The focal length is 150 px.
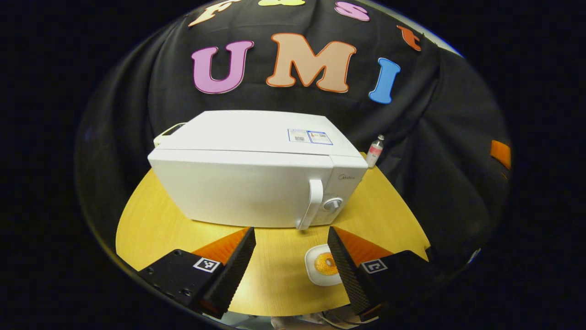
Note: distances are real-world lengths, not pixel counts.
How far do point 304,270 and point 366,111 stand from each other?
27.70 inches

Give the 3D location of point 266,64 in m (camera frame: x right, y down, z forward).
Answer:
(-0.100, -0.452, 0.423)

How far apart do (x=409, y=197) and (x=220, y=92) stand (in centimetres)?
120.9

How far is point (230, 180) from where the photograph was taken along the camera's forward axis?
214 mm

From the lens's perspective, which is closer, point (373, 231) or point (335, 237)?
point (335, 237)

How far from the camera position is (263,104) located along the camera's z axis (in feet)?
1.800

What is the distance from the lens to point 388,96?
477mm

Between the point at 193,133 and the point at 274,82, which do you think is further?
the point at 274,82

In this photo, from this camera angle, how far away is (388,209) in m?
0.407

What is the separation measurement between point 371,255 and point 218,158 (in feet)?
0.715

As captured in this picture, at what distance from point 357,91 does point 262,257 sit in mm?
723

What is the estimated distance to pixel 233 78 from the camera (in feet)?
1.501

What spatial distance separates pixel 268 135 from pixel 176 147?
17.0 centimetres

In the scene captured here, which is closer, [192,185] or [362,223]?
[192,185]

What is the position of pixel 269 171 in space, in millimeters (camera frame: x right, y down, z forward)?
(-33, 5, 210)

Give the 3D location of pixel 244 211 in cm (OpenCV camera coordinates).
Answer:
(-9.7, 9.8, 27.4)

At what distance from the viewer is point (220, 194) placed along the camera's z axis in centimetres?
23.5

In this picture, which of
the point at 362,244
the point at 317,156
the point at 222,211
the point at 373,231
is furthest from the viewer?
the point at 373,231

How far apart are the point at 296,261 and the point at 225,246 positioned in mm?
256

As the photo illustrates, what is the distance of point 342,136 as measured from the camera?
29.8 centimetres

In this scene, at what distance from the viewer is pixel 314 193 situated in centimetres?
22.0

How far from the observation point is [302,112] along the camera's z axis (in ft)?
1.874

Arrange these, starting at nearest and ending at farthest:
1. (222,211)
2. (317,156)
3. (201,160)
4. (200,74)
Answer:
(201,160) → (317,156) → (222,211) → (200,74)
